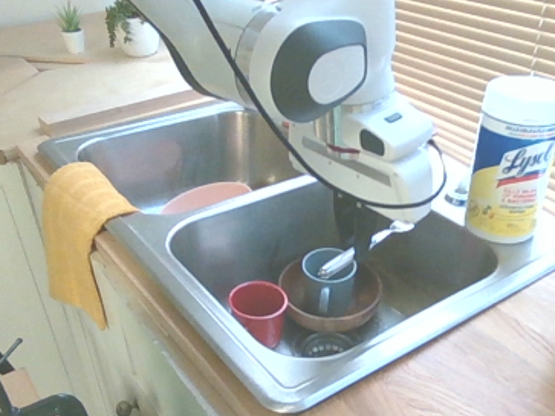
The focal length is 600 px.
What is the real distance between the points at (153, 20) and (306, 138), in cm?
23.1
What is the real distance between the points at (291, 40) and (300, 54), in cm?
1.3
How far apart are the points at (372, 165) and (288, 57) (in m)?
0.181
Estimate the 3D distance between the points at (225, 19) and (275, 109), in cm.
9.1
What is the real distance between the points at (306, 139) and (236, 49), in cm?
20.1
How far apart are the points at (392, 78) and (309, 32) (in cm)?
13.4
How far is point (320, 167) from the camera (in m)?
0.701
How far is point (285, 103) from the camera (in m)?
0.505
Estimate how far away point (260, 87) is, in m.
0.507
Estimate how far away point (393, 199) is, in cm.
62.8
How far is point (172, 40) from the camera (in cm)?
54.3
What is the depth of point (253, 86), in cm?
51.2
